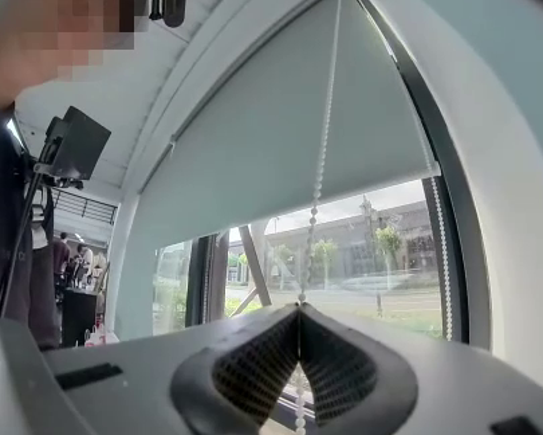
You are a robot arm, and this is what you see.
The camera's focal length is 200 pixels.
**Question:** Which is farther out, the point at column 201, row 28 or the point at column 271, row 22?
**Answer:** The point at column 201, row 28.

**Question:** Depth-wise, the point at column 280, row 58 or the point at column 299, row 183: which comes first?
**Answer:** The point at column 299, row 183.

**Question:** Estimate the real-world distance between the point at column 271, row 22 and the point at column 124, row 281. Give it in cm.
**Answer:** 286.8 centimeters.

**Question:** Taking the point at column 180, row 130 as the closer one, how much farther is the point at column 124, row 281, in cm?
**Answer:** 57.0 centimeters.

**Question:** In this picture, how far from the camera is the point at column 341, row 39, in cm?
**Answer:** 48.4 centimeters.

